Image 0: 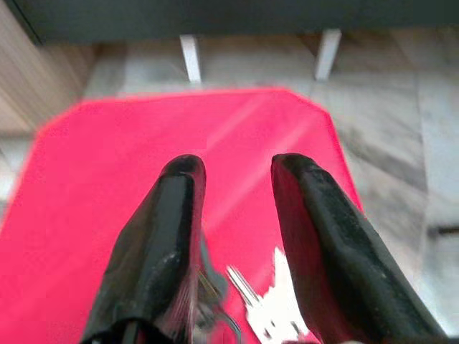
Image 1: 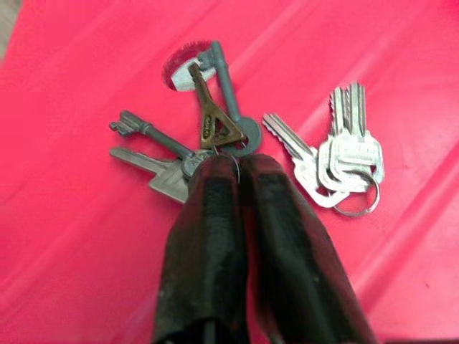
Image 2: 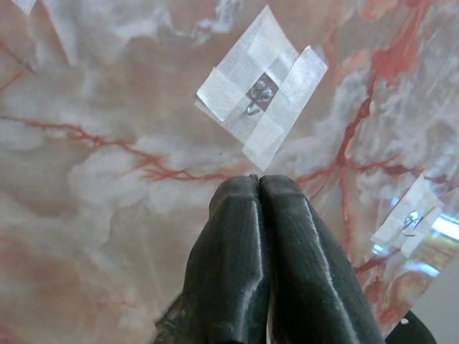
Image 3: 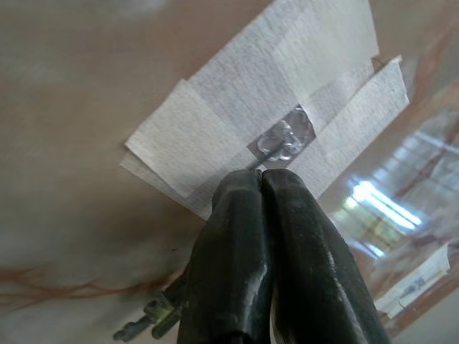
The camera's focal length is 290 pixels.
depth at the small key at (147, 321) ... 0.114 m
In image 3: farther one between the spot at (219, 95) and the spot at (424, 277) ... the spot at (424, 277)
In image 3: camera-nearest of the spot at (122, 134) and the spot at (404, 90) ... the spot at (122, 134)
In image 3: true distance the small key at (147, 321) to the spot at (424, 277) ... 0.303 m
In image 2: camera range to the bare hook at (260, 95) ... 0.242 m
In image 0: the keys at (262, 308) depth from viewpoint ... 0.160 m
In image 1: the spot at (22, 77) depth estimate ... 0.151 m
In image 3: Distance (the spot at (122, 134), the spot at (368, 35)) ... 0.088 m
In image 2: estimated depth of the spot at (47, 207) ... 0.209 m
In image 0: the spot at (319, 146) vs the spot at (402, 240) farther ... the spot at (402, 240)
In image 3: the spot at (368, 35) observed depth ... 0.097 m
